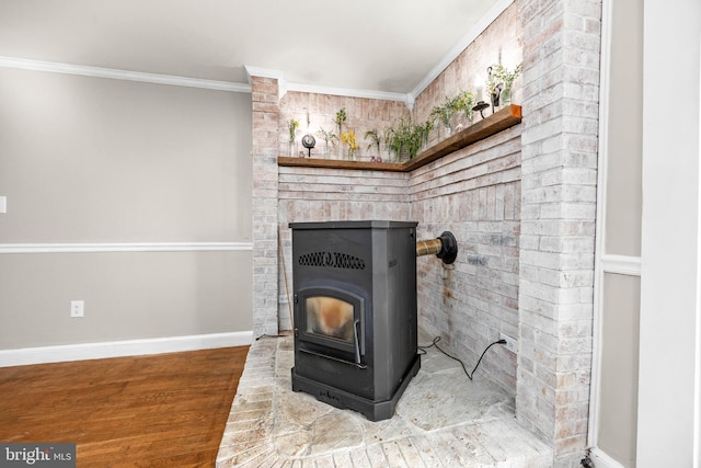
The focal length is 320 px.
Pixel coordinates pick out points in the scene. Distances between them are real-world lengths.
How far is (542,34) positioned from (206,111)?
2739 mm

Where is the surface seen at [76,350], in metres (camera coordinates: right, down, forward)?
(-2.33, 0.99, 2.74)

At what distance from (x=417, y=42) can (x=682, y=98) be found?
5.81 feet

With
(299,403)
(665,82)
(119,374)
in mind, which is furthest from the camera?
(119,374)

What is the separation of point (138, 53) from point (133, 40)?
19 centimetres

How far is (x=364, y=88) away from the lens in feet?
10.3

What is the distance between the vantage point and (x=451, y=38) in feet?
7.65

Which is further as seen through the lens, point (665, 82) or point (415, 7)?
point (415, 7)

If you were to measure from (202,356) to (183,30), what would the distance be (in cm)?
255

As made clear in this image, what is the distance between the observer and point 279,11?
2068 millimetres

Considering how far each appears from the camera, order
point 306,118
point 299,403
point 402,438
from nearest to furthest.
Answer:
point 402,438 → point 299,403 → point 306,118

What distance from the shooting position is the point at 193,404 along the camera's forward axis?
79.2 inches

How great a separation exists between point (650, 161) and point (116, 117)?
3635 millimetres

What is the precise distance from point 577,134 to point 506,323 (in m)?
1.04

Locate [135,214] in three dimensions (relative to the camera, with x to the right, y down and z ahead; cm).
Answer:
(-193, -18, 288)

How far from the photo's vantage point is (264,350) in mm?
2420

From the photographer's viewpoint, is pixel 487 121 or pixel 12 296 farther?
pixel 12 296

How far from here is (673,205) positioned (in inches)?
40.8

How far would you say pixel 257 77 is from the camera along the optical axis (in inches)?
111

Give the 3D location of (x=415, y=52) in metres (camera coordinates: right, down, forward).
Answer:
(0.51, -1.42, 2.51)

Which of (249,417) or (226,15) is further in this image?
(226,15)

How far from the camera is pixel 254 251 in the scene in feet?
9.15

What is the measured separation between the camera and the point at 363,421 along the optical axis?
153 cm
